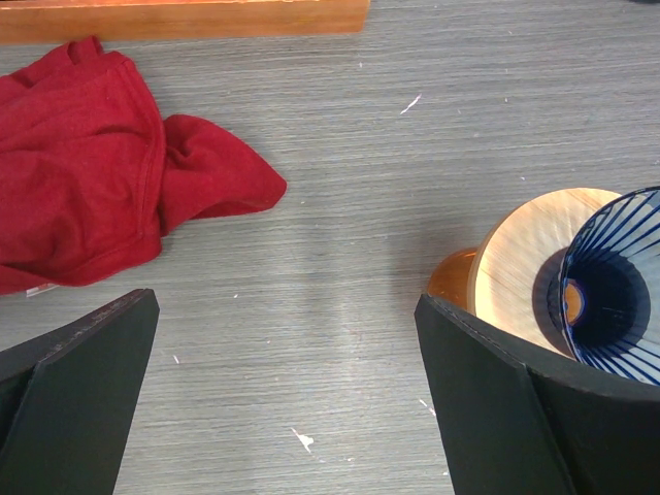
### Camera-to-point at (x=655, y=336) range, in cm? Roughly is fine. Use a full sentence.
The camera is separated from the point at (x=655, y=336) by 23 centimeters.

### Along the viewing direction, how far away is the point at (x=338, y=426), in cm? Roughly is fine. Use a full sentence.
The point at (x=338, y=426) appears at a camera distance of 35 centimeters.

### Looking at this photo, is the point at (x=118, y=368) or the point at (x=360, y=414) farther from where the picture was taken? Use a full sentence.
Of the point at (x=118, y=368) and the point at (x=360, y=414), the one with the larger depth is the point at (x=360, y=414).

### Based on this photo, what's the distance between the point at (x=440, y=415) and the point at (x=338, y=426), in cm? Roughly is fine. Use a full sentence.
The point at (x=440, y=415) and the point at (x=338, y=426) sit about 25 centimeters from each other.

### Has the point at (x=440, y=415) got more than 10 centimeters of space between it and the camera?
yes

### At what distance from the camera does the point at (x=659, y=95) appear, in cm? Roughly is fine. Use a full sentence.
The point at (x=659, y=95) has a depth from the camera of 41 centimeters.

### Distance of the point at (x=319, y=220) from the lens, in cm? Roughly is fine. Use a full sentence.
The distance from the camera to the point at (x=319, y=220) is 37 centimeters.

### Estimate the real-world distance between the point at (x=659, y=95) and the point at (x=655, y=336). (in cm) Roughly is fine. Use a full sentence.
The distance separating the point at (x=659, y=95) and the point at (x=655, y=336) is roughly 28 centimeters.

